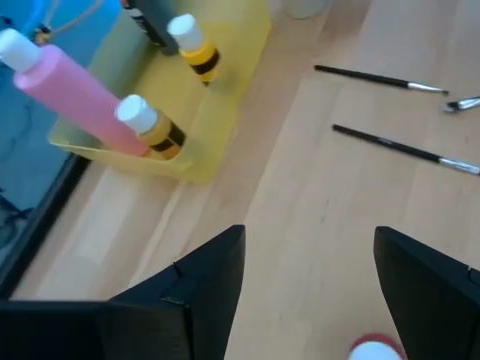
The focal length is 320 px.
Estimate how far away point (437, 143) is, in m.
0.287
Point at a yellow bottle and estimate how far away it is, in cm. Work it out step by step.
Pixel: (199, 51)
Edge pixels: (184, 56), (206, 40)
Span in pixels = sqrt((206 - 184)^2 + (56 - 40)^2) = 27 px
Physical span: about 2.8 cm
Distance from the camera = focal length * physical span / span in pixels = 320 * 2.8 / 27 = 33.2 cm
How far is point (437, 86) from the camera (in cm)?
30.8
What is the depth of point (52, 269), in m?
0.364
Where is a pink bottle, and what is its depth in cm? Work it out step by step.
Pixel: (52, 79)
Edge pixels: (58, 112), (85, 70)
Span in pixels = sqrt((85 - 58)^2 + (112 - 70)^2) = 50 px
Physical span: about 4.7 cm
Distance from the camera = focal length * physical span / span in pixels = 320 * 4.7 / 50 = 30.1 cm
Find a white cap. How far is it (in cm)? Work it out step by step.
Pixel: (10, 48)
Edge pixels: (6, 63), (24, 36)
Span in pixels = sqrt((24 - 6)^2 + (63 - 36)^2) = 32 px
Physical span: about 2.7 cm
Distance from the camera = focal length * physical span / span in pixels = 320 * 2.7 / 32 = 27.0 cm
